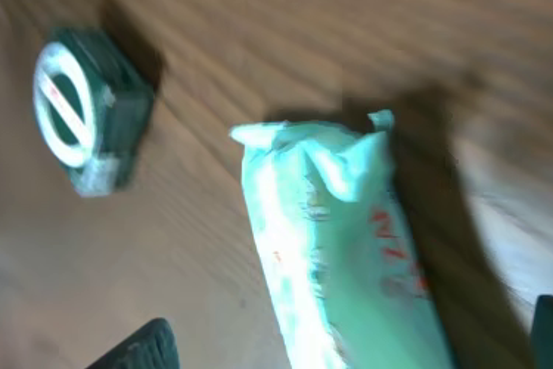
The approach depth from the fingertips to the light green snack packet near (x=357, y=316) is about 0.031 metres.
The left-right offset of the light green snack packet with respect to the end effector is 0.005 metres right.
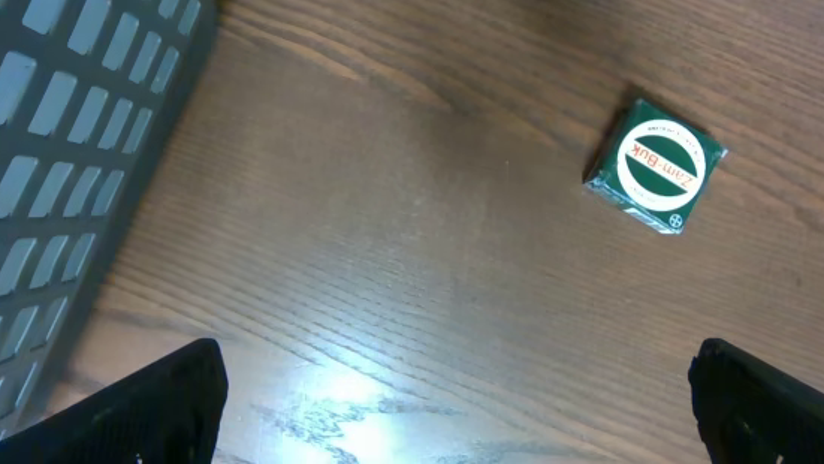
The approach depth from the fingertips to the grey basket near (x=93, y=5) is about 0.135 metres.
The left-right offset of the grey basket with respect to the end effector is 0.143 metres left.
